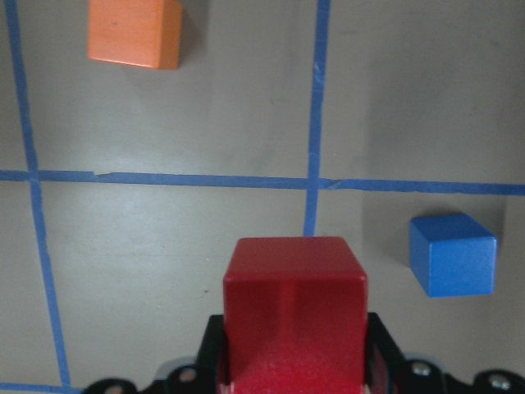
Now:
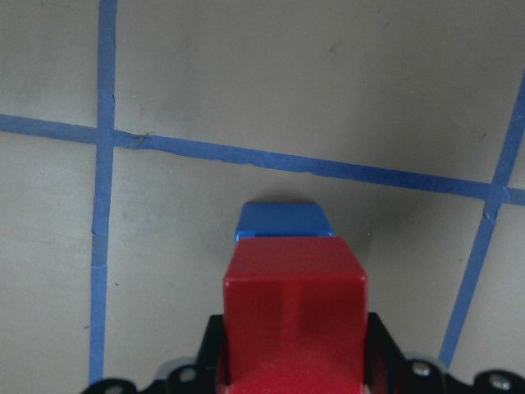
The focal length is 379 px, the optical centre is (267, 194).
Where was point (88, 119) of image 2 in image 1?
[301, 173]
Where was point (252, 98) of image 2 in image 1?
[417, 146]
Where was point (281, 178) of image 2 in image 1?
[438, 199]
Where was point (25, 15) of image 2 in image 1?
[259, 109]
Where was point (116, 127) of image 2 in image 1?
[320, 176]
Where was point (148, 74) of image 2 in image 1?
[343, 139]
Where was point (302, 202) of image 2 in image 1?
[453, 214]
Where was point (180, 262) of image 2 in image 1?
[365, 263]
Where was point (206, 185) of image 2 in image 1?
[383, 208]
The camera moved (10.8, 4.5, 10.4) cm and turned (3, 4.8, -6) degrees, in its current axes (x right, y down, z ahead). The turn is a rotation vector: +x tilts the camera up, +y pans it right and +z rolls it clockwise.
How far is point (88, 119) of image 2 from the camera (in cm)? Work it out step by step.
Match in image 1: (301, 173)
Lens distortion: small
Without the rotation = (301, 173) rotated by (-3, -4.8, 6) degrees = (270, 195)
Disparity in x = 270 - 88 = 182 px
Pixels from centre = 270 - 267 = 3 px
Depth = (focal length * move right - pixels from centre * move ahead) / disparity = (379 * 10.8 - 3 * 10.4) / 182 = (4093.2 - 31.2) / 182 = 4062 / 182 = 22.3 cm
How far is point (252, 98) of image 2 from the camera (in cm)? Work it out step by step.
Match in image 1: (417, 146)
Lens distortion: small
Without the rotation = (417, 146) rotated by (-3, -4.8, 6) degrees = (384, 181)
Disparity in x = 384 - 252 = 132 px
Pixels from centre = 384 - 267 = 117 px
Depth = (focal length * move right - pixels from centre * move ahead) / disparity = (379 * 10.8 - 117 * 10.4) / 132 = (4093.2 - 1216.8) / 132 = 2876.4 / 132 = 21.8 cm
